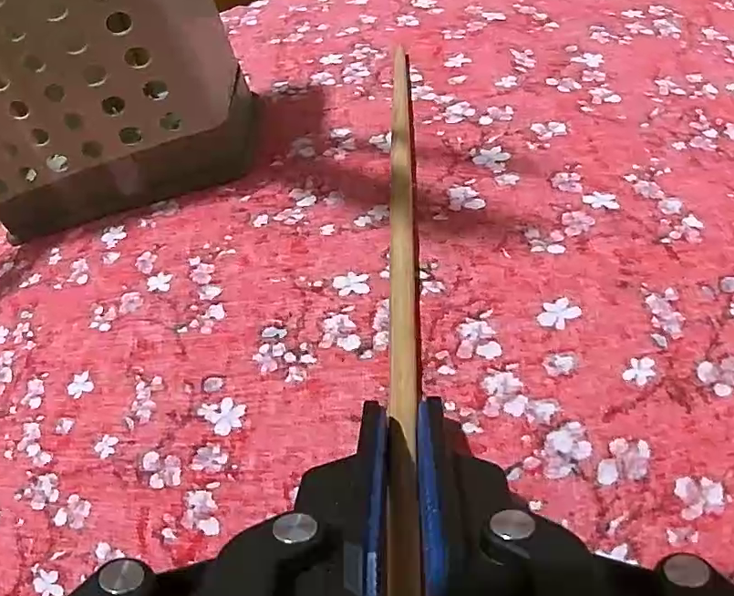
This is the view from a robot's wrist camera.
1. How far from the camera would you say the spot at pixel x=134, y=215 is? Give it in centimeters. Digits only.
21.3
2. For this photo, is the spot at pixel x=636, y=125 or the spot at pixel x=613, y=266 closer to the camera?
spot at pixel x=613, y=266
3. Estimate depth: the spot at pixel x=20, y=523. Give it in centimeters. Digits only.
14.1
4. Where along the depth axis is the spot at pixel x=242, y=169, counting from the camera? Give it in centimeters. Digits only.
20.9
